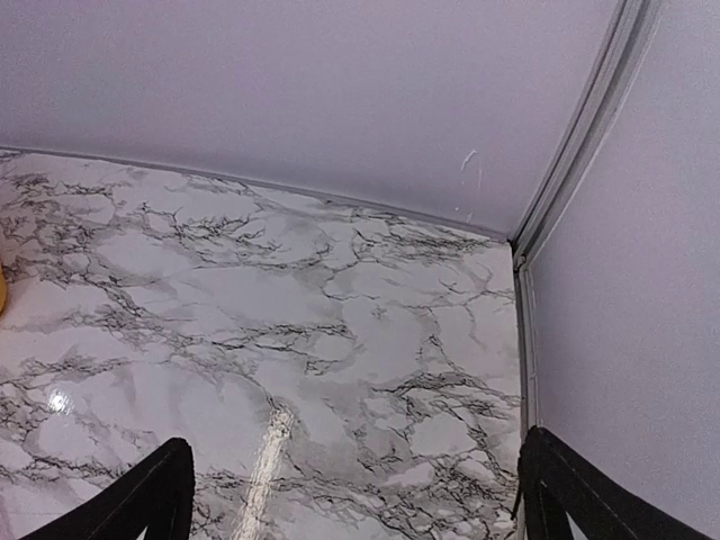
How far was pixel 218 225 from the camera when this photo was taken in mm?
430

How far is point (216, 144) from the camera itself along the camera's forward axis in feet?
1.581

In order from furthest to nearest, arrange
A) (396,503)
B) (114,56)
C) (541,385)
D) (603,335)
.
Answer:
1. (114,56)
2. (541,385)
3. (603,335)
4. (396,503)

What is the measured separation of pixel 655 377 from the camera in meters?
0.202

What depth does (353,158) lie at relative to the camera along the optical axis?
0.460 meters

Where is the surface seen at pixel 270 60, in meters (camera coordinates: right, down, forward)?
(-0.089, -0.230, 0.385)

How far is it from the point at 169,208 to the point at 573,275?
47.2 centimetres

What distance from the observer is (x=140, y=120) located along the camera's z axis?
47.1 cm

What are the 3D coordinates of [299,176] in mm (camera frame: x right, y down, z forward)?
(-66, -118, 494)

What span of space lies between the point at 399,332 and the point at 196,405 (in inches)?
7.75

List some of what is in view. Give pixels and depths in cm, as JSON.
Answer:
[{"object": "bare marble", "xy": [338, 338], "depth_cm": 35.3}, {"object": "corner rail", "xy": [523, 326], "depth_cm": 38.5}]

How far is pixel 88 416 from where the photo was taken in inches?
10.50

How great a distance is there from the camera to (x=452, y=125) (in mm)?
402

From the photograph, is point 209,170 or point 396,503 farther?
point 209,170

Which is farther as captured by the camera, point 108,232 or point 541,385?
point 108,232

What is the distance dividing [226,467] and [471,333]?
258 millimetres

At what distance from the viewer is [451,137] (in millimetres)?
414

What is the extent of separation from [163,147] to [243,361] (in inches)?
13.97
